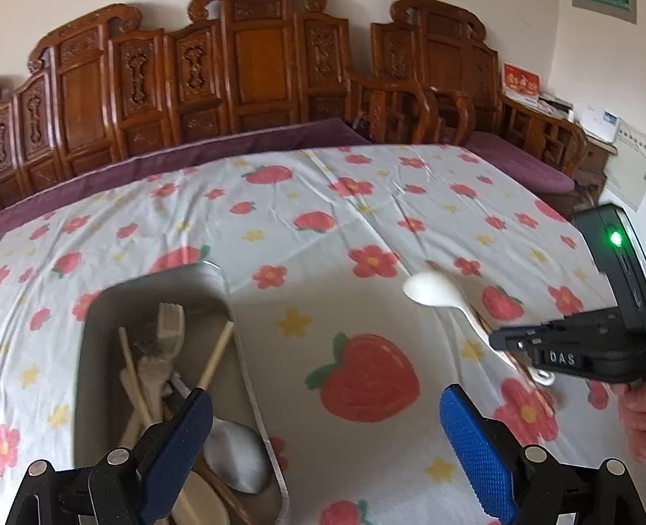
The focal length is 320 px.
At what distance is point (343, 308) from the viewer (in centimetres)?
28.5

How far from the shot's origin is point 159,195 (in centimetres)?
46.8

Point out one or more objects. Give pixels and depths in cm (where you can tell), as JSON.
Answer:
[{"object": "grey spoon", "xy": [237, 457], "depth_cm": 16.5}, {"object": "fork", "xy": [170, 329], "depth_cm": 24.0}, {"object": "white spoon", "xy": [431, 289], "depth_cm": 27.5}, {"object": "metal tray", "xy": [245, 366]}, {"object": "pale wooden spoon", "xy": [201, 516], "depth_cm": 12.9}]

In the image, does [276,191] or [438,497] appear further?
[276,191]

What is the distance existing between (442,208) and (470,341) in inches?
9.57

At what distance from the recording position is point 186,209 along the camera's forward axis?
42.5 centimetres

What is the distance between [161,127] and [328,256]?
3.404ft

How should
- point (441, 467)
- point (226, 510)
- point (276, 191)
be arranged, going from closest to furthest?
point (226, 510)
point (441, 467)
point (276, 191)

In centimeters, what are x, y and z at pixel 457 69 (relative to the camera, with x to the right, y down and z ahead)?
(61.8, -93.4, 120.7)

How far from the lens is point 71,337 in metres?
0.244

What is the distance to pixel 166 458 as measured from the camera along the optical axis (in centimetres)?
6.8

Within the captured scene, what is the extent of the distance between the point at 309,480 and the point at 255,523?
0.149 ft

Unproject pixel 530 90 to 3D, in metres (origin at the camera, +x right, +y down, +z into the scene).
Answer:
(1.116, -0.998, 1.293)

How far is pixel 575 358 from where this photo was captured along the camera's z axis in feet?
0.458

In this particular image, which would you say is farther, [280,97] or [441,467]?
[280,97]

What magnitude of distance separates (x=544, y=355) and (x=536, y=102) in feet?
6.056

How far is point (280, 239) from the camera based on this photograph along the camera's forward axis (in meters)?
0.365

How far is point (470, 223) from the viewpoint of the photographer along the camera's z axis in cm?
41.4
